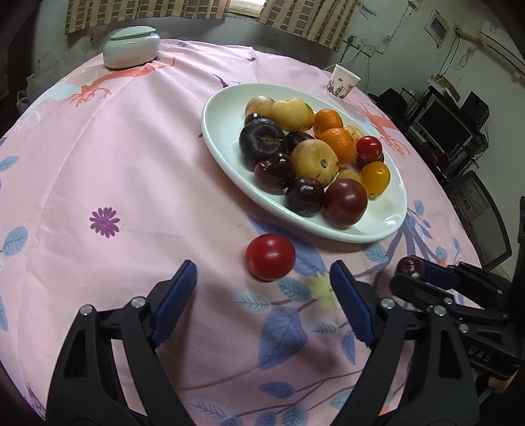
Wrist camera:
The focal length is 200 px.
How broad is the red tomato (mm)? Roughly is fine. 32 millimeters
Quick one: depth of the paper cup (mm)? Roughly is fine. 385 millimeters
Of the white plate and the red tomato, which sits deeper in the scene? the white plate
